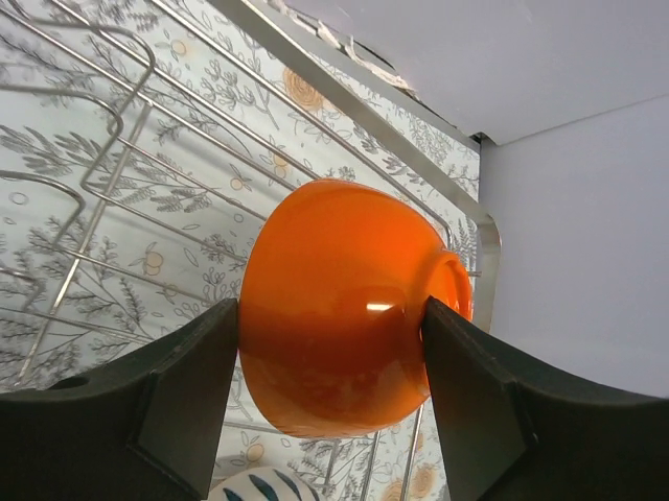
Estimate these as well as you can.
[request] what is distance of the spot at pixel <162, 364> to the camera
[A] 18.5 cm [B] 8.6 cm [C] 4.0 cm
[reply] [B]
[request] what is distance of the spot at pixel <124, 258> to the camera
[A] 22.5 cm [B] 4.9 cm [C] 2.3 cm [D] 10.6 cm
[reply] [A]
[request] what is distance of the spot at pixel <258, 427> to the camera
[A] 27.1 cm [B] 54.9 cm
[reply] [A]
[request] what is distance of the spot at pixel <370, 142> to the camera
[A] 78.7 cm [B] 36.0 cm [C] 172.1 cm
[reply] [B]
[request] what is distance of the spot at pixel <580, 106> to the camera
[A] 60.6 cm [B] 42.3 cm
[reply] [B]
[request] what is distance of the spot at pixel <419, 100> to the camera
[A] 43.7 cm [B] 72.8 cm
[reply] [A]
